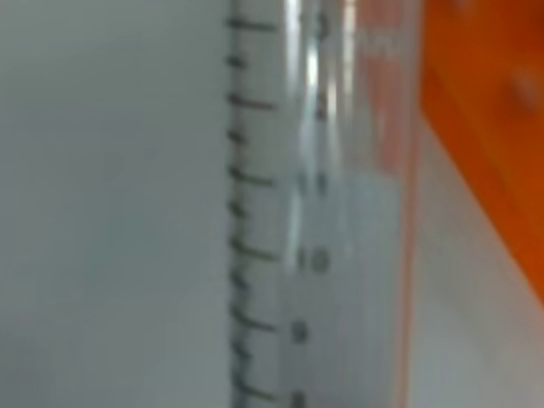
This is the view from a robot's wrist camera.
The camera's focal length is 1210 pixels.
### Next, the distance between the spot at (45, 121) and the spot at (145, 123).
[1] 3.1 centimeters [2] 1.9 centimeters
1

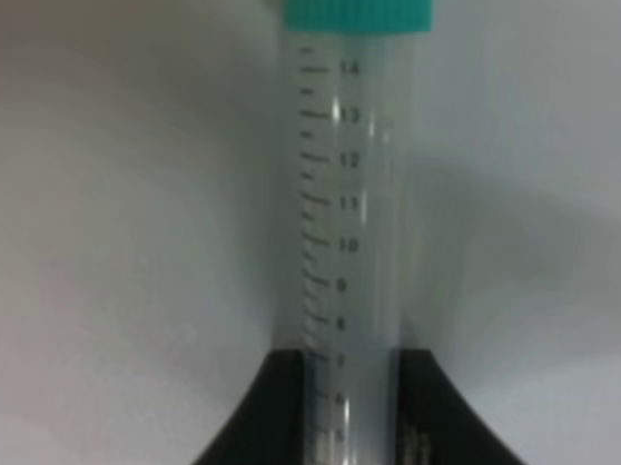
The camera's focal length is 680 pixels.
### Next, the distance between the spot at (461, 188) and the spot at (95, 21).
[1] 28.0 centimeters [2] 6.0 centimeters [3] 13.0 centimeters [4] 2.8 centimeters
2

